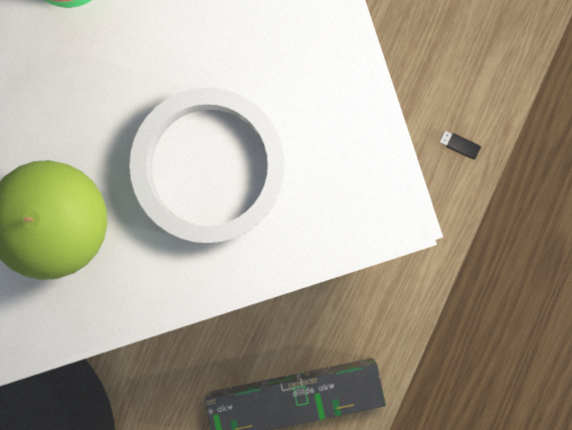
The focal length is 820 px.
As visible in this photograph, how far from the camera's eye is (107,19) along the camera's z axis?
1.747ft

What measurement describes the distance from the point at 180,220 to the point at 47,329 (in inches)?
4.60

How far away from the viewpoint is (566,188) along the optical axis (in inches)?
61.11

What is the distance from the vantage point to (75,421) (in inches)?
36.30

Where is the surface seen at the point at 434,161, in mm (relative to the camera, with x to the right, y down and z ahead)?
(170, -61, 941)

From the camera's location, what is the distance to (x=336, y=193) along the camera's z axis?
0.534 meters

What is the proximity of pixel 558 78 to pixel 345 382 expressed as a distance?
910 millimetres

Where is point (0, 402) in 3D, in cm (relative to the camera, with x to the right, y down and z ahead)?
(-32.6, 21.4, 92.3)

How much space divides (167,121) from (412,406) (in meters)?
1.151

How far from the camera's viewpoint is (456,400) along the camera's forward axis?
1542mm

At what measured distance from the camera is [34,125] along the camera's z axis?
0.531 metres

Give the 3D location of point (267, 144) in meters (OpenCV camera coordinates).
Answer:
(-0.011, -0.044, 0.509)

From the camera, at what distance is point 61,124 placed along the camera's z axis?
0.531 metres

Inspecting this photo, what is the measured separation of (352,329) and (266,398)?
0.127 meters

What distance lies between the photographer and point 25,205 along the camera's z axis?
463 mm

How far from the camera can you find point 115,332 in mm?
530
